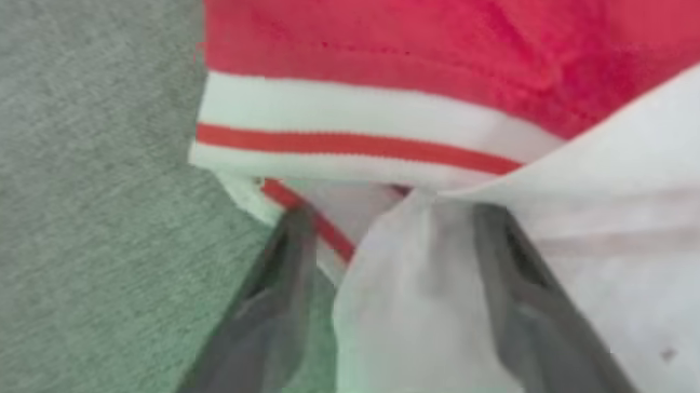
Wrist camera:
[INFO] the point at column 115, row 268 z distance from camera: 128mm
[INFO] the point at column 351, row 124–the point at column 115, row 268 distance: 67mm
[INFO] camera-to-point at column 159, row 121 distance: 122mm
